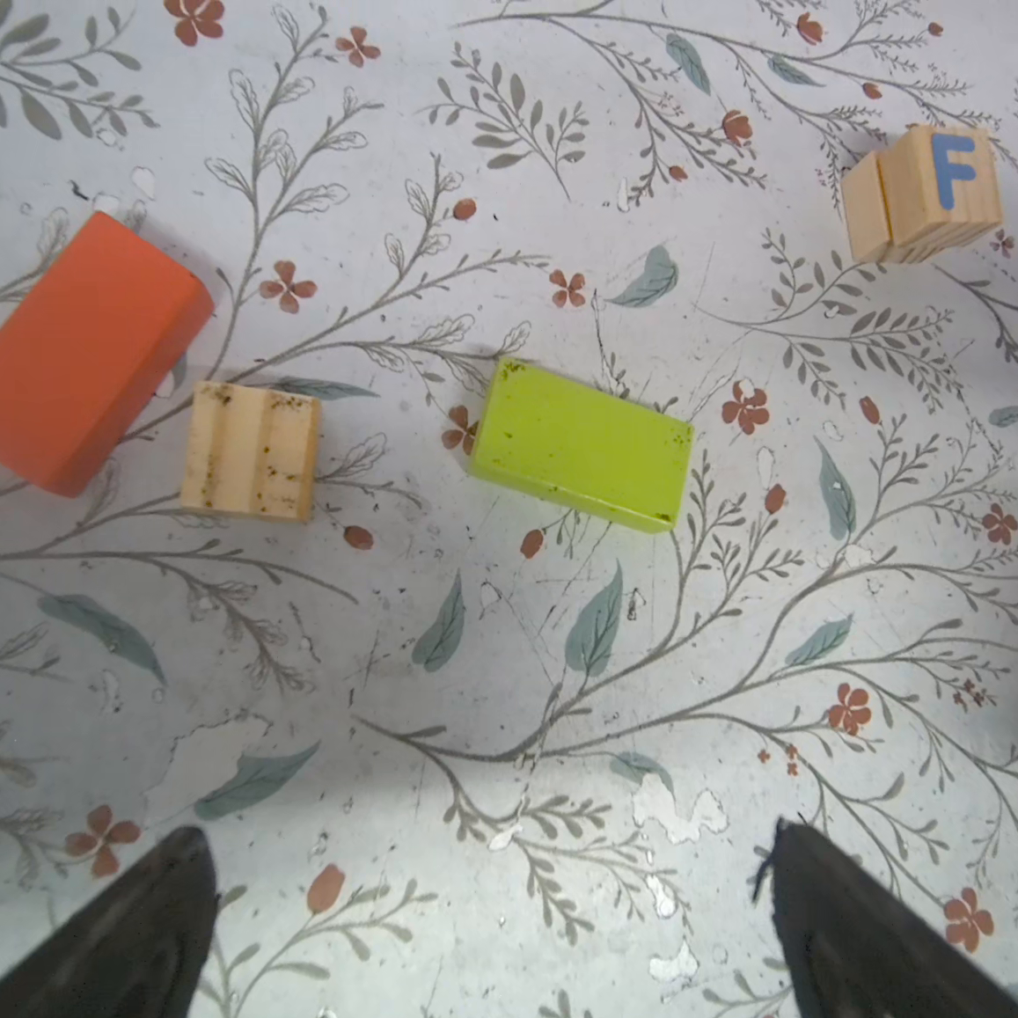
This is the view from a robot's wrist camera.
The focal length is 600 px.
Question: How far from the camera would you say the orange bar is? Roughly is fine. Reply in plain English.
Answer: The camera sees the orange bar at a depth of 6 inches.

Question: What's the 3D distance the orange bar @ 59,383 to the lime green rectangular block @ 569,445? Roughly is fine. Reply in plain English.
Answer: distance from the orange bar @ 59,383 to the lime green rectangular block @ 569,445 is roughly 5 inches

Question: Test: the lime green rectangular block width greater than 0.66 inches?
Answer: yes

